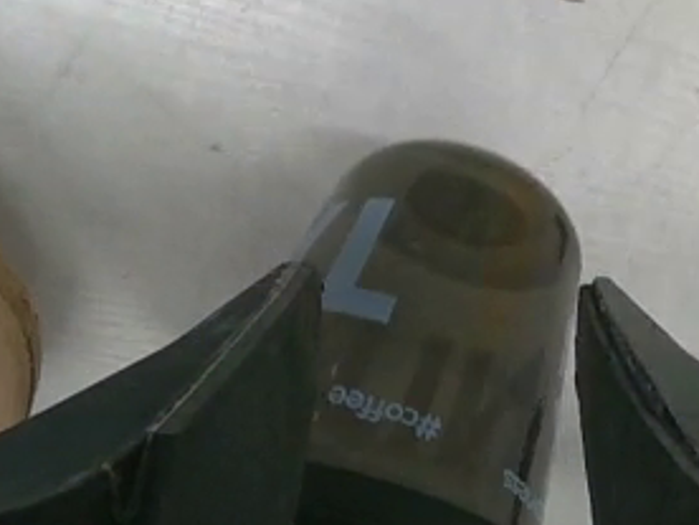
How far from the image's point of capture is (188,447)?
3.61 inches

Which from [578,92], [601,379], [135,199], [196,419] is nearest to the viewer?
[196,419]

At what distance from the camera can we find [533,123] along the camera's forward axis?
1.072 ft

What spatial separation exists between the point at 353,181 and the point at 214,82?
75mm

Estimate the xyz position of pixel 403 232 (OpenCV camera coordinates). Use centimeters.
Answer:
(1.2, -0.7, 22.2)

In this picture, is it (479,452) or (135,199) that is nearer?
(479,452)

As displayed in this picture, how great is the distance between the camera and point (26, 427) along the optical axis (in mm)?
93

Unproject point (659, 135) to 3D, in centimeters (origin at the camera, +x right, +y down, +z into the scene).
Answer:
(10.9, -4.4, 33.8)

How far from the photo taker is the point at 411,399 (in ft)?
0.64

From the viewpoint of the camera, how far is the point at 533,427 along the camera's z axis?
0.688 feet

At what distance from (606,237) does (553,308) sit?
0.12m

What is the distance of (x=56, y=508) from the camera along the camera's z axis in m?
0.07

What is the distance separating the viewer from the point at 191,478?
93mm

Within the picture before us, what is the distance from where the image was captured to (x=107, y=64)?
294 millimetres

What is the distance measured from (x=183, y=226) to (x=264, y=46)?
2.34 inches

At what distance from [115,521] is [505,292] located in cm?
15.1

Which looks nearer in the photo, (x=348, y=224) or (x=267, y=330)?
(x=267, y=330)

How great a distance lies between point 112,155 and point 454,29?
0.11 metres

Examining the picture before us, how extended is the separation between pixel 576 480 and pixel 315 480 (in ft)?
0.67

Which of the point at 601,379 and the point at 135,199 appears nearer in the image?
the point at 601,379

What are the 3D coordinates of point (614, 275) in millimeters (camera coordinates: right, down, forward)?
(94, 5, 347)

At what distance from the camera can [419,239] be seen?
21.9cm

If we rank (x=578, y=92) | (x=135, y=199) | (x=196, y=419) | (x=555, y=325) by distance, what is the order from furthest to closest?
(x=578, y=92)
(x=135, y=199)
(x=555, y=325)
(x=196, y=419)
